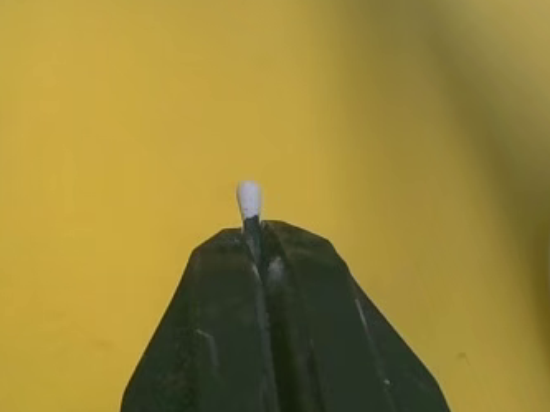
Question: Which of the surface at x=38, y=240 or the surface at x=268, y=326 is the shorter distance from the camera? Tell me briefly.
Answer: The surface at x=268, y=326, it seems.

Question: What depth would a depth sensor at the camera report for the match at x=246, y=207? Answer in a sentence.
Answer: The camera is 10.7 cm from the match at x=246, y=207.

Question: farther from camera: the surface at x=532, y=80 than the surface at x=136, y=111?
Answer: Yes.

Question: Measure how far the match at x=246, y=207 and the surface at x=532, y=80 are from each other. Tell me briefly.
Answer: Roughly 15.6 cm in a straight line.

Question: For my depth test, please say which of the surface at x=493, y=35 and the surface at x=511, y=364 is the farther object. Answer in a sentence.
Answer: It's the surface at x=493, y=35.

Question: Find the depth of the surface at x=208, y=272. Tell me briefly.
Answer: Estimated at 7.8 cm.

